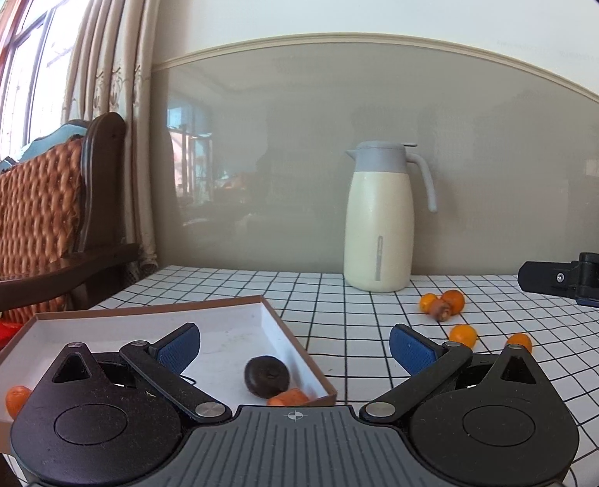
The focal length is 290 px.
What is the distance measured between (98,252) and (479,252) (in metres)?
0.86

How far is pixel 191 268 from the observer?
0.66 m

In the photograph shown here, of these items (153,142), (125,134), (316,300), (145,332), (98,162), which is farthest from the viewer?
(153,142)

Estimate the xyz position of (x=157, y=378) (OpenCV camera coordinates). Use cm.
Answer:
(-4.0, 3.8, 6.8)

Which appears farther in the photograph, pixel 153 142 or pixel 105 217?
pixel 153 142

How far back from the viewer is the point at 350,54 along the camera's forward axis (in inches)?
22.39

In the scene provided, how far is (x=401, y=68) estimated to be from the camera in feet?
1.83

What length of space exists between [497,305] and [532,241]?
31.6 centimetres

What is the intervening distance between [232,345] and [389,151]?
1.315 ft

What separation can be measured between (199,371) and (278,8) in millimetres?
815

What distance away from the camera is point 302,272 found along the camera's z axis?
2.199ft

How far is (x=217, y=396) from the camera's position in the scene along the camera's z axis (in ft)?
0.79

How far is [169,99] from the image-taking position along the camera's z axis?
2.112 ft

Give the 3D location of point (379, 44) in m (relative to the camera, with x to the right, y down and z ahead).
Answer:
(0.190, -0.476, 0.554)

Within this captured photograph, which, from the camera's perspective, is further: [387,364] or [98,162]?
[98,162]

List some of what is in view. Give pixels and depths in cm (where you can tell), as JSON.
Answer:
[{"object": "dark round fruit", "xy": [267, 376], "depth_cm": 23.9}, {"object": "orange fruit", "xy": [18, 399]}, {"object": "shallow brown box", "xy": [284, 330], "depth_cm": 29.6}]

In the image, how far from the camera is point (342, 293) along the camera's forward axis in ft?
1.69

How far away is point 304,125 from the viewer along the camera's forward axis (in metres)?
0.61
